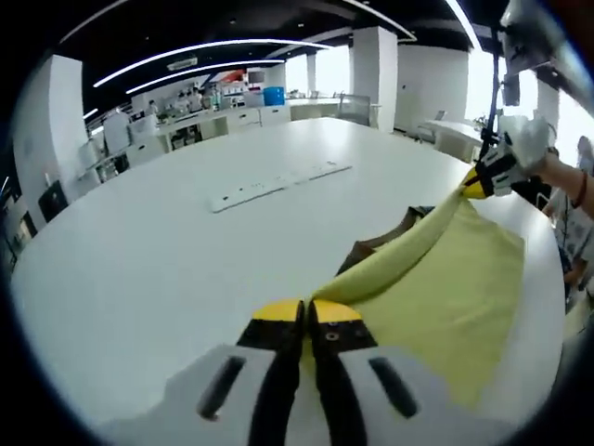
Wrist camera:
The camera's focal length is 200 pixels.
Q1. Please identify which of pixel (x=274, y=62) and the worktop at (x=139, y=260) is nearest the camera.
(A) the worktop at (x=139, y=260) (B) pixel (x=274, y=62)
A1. A

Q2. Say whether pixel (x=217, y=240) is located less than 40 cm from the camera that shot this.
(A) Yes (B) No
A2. A

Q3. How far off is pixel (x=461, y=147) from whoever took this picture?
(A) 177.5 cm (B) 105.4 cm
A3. A

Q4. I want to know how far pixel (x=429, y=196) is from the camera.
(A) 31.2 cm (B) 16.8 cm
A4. A

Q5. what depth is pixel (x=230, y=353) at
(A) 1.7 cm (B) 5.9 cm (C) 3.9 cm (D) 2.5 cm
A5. B

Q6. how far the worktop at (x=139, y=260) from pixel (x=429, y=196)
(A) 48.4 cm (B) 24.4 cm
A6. A

